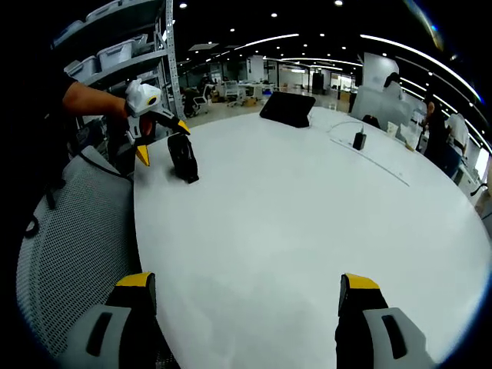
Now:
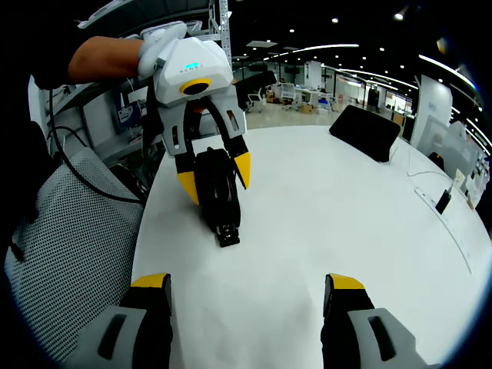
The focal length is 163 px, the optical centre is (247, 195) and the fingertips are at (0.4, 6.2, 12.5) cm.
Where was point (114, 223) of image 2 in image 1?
[115, 196]
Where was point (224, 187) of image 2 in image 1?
[186, 148]
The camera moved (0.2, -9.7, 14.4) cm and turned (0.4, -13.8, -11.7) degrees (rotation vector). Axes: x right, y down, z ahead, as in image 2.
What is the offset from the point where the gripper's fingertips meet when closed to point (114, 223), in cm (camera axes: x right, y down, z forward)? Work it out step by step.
Same point in image 1: (115, 196)
Lens distortion: large, but it mostly cancels out here
Without the rotation = (115, 196) rotated by (-0.4, 13.8, 11.7) degrees = (172, 178)
Disparity in x = 172 - 114 = 58 px
Pixels from centre = 172 - 247 = -75 px
Depth = (focal length · move right - pixels from centre · move ahead) / disparity = (163 · 0.2 - (-75) · 14.4) / 58 = (32.6 - (-1080)) / 58 = 1112.6 / 58 = 19.2 cm
Right of the camera ≈ -21.1 cm
Down from the camera ≈ 4.5 cm
From the fingertips = (right, down, depth) - fingertips = (-21.1, 4.5, 19.2) - (0.4, 6.2, 12.5) = (-21.5, -1.7, 6.7) cm
If I closed now, would that point be between the fingertips? no
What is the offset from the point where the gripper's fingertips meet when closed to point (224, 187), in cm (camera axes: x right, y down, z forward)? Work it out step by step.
Same point in image 1: (186, 148)
Lens distortion: too large to triangulate
Depth by eye ≈ 18.0 cm
Right of the camera = (x - centre x) · depth / focal length = (224 - 247) · 18.0 / 163 = -2.5 cm
Down from the camera = (y - centre y) · depth / focal length = (187 - 195) · 18.0 / 163 = -0.9 cm
From the fingertips = (right, down, depth) - fingertips = (-2.5, -0.9, 18.0) - (0.4, 6.2, 12.5) = (-2.9, -7.1, 5.5) cm
If I closed now, would that point be between the fingertips? no
